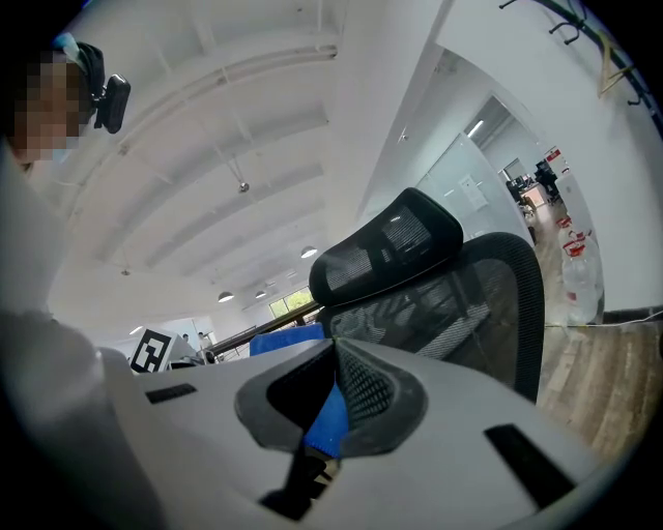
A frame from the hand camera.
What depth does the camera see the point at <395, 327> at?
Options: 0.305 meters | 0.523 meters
0.305 meters
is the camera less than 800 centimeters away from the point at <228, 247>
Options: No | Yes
Yes
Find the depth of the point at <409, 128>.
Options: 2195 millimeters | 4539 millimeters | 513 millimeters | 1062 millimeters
2195 millimeters
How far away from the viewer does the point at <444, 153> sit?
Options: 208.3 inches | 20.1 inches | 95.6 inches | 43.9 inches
95.6 inches
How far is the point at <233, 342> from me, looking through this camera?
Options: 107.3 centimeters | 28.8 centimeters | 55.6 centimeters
107.3 centimeters
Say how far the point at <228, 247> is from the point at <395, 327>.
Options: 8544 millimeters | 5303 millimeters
5303 millimeters
